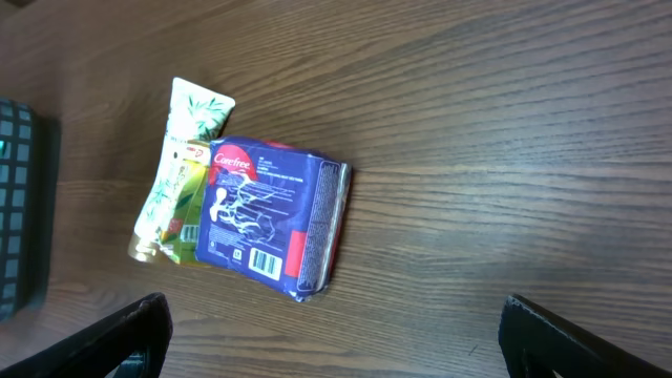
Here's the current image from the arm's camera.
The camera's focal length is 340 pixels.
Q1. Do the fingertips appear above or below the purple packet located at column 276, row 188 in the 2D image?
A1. below

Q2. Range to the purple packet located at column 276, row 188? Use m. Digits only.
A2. 0.285

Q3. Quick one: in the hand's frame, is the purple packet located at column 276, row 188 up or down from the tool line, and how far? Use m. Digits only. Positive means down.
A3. +0.048

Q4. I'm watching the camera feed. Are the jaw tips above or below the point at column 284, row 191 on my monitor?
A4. below

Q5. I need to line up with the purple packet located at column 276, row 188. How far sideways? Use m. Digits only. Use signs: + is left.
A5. +0.048

